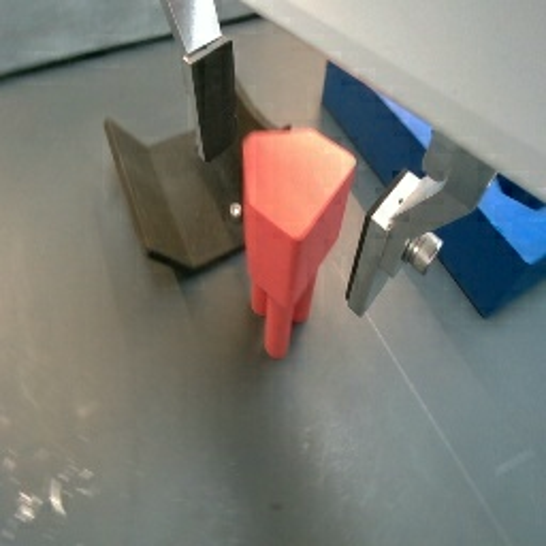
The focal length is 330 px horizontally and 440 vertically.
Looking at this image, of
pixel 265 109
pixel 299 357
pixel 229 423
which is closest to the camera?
pixel 229 423

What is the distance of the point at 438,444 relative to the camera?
0.20 meters

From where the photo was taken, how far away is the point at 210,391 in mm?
209

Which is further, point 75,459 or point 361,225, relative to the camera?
point 361,225

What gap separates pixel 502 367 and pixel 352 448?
0.12m

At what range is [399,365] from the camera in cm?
22.2

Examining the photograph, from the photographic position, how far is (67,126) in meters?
0.33

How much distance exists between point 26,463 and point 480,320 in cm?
30.1

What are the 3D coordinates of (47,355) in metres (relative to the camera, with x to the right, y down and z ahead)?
(-0.143, 0.040, 0.216)

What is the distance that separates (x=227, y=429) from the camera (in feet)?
0.65

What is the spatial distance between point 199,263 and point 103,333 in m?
0.07

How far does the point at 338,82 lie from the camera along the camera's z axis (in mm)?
327

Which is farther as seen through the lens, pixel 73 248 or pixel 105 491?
pixel 73 248

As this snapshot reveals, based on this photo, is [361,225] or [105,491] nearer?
[105,491]

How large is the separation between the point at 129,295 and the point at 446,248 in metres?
0.24

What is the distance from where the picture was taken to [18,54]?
0.36 m

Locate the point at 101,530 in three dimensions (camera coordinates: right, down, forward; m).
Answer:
(-0.087, 0.101, 0.173)

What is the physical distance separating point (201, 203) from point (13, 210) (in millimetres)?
156

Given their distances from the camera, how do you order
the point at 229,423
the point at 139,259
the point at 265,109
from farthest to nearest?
the point at 265,109 > the point at 139,259 > the point at 229,423

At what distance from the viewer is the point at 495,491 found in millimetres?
188

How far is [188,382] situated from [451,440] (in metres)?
0.16

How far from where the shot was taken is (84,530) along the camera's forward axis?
17.2 cm

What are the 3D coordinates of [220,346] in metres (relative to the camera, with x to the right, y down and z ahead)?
(-0.031, 0.037, 0.223)
